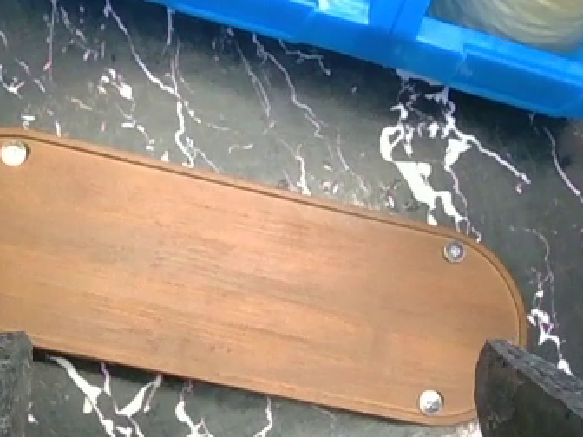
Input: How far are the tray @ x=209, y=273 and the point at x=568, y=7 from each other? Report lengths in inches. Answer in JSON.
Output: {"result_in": 8.7}
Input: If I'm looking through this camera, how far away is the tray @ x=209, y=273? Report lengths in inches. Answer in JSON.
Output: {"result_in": 14.1}
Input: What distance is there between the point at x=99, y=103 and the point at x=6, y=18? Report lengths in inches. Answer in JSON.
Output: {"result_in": 2.7}
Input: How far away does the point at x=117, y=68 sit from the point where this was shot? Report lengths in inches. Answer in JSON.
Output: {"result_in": 15.9}
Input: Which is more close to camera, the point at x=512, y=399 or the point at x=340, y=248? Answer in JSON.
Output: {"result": "point at x=512, y=399"}
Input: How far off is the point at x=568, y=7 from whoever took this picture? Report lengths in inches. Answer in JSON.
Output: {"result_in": 15.0}
